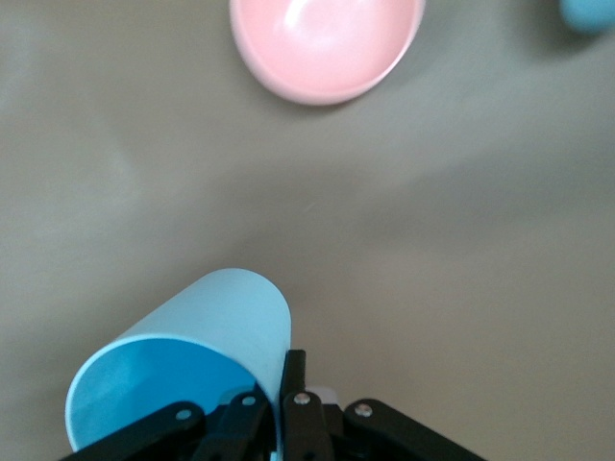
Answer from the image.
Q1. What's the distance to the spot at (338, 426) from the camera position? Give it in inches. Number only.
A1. 4.3

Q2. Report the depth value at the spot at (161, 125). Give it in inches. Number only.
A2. 13.9

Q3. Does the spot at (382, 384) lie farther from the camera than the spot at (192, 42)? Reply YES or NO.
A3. YES

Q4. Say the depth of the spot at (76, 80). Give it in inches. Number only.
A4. 13.8

